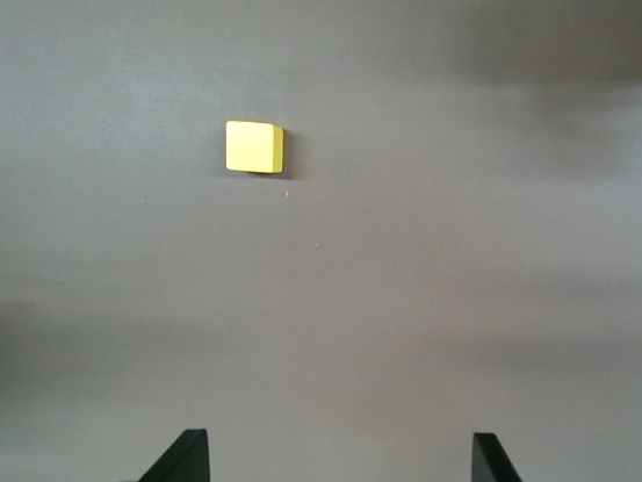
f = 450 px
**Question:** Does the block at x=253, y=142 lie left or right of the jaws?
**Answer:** left

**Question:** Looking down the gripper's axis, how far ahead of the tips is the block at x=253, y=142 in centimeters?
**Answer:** 31.6 centimetres

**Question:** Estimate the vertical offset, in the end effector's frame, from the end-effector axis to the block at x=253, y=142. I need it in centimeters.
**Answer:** up by 16.6 centimetres

